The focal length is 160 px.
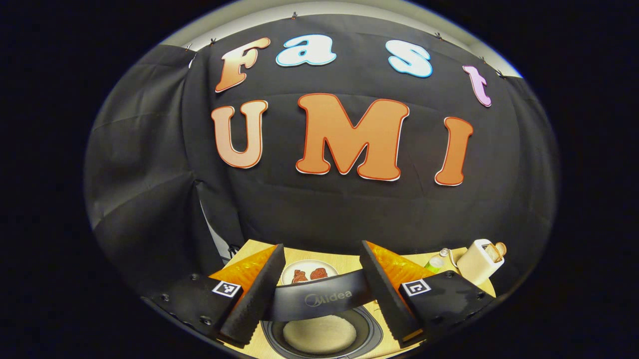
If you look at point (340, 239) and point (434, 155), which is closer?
point (434, 155)

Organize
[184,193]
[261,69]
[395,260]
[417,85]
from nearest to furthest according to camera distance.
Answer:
[395,260], [417,85], [261,69], [184,193]

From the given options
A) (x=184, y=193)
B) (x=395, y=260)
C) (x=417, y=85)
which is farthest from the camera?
(x=184, y=193)

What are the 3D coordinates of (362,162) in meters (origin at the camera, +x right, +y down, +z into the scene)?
(0.147, -0.078, 0.523)

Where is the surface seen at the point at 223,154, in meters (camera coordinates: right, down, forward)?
(-0.453, -0.153, 0.654)

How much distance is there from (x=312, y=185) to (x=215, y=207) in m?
0.674

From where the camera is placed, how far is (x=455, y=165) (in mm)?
456

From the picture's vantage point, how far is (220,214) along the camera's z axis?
0.851 meters

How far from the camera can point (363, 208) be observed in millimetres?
583

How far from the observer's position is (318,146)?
532 mm

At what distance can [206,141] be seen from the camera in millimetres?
682

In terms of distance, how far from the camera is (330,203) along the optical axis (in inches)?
23.65

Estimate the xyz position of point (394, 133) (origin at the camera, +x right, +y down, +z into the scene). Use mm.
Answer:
(251, -186, 467)

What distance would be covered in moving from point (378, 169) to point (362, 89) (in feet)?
1.058

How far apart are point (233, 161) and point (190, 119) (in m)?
0.429

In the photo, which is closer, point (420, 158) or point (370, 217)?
point (420, 158)

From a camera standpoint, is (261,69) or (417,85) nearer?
(417,85)

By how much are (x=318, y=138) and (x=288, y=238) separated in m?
0.542

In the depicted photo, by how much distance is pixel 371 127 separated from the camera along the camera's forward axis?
0.474m

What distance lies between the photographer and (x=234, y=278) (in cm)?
7.8

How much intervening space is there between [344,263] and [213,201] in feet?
2.708

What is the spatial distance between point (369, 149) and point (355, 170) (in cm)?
9.6

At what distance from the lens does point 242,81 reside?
499 mm
